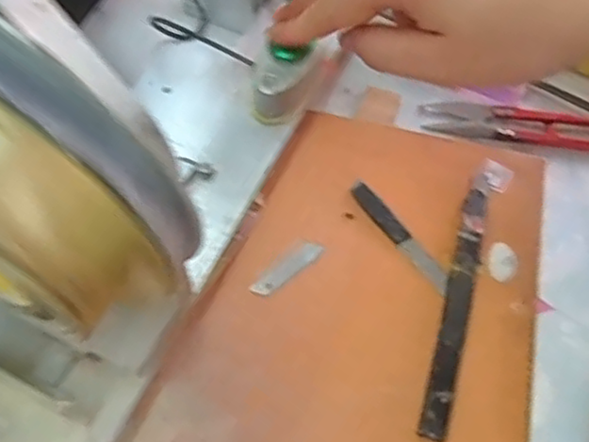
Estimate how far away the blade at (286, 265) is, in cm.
32.8
